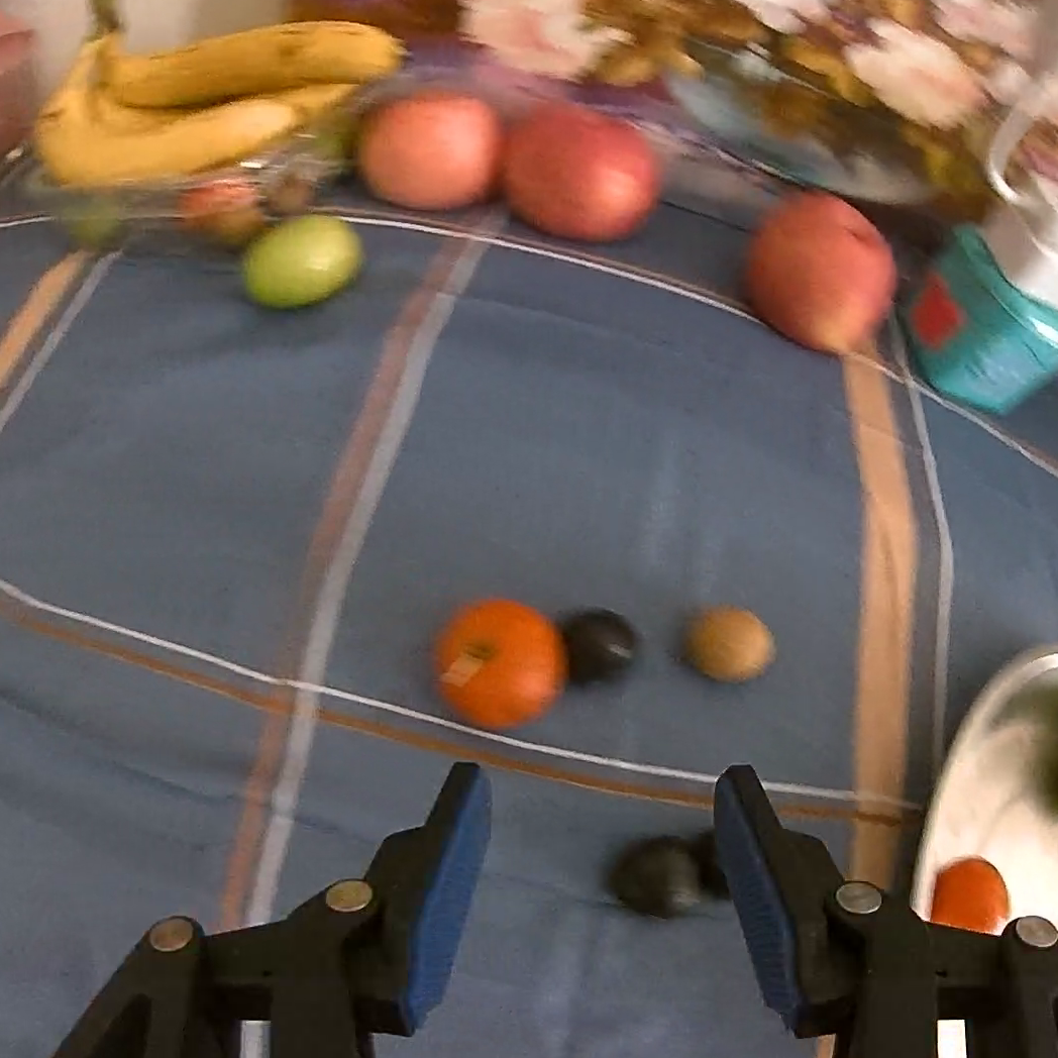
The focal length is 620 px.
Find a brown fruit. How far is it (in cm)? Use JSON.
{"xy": [727, 643], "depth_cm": 19.4}
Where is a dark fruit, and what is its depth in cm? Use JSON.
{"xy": [602, 646], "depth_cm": 18.3}
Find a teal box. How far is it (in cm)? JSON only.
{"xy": [989, 337], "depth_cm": 25.4}
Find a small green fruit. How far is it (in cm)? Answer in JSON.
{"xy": [301, 260], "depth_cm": 20.0}
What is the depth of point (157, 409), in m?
0.192
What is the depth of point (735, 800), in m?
0.102
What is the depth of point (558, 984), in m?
0.164
